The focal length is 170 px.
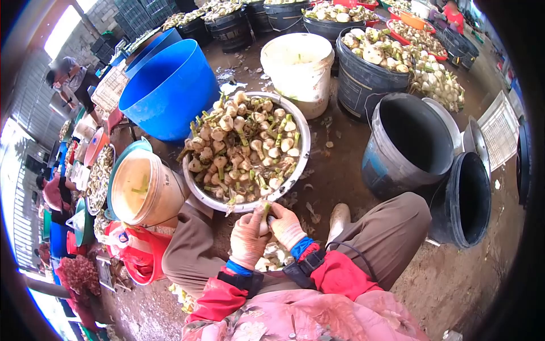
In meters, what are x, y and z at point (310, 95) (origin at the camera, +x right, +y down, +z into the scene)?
(0.203, -0.313, 0.712)

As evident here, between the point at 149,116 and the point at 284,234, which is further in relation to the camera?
the point at 149,116

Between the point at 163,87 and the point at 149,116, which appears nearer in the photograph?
the point at 163,87

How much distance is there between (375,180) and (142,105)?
1.034 meters

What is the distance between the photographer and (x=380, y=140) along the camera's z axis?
0.419 metres

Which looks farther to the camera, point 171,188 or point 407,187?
point 171,188

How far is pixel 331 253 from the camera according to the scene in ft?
1.095

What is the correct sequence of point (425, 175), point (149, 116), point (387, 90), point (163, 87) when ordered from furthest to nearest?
point (149, 116) → point (163, 87) → point (387, 90) → point (425, 175)

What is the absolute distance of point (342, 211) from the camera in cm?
62.6

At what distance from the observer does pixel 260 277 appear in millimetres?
352

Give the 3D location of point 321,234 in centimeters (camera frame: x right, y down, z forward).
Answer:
(22.5, 27.4, 64.0)

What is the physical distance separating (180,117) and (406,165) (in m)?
0.931

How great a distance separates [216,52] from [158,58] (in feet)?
2.508

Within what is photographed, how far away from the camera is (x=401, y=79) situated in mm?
444

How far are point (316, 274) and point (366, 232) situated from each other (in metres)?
0.138

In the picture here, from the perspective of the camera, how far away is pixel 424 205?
225mm

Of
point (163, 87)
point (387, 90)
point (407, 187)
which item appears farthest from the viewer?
point (163, 87)

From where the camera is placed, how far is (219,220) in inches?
28.05

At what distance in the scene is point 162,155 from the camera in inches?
43.39

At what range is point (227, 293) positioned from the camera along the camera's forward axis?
0.948ft

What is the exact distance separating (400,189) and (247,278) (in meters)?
0.562

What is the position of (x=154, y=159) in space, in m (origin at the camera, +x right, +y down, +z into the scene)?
(-0.407, -0.025, 0.548)

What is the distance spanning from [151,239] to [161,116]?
0.566 meters
